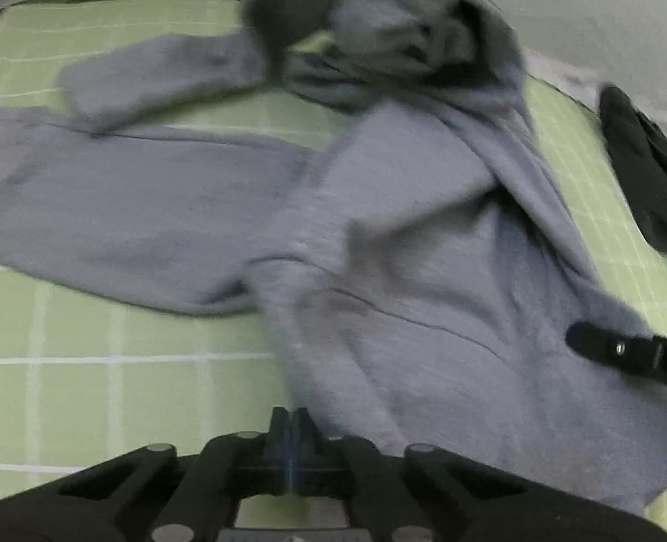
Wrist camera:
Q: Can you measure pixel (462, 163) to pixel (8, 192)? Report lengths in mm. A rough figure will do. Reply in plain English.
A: 251 mm or so.
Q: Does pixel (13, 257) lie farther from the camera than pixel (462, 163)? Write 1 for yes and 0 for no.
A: 0
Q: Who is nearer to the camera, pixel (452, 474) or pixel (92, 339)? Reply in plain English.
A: Pretty sure it's pixel (452, 474).
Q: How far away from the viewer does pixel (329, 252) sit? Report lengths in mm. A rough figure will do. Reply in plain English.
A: Roughly 156 mm from the viewpoint.
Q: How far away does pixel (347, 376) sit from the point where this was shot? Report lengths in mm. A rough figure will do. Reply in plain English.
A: 146 mm or so.
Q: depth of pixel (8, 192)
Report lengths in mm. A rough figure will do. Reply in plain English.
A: I'd estimate 161 mm.
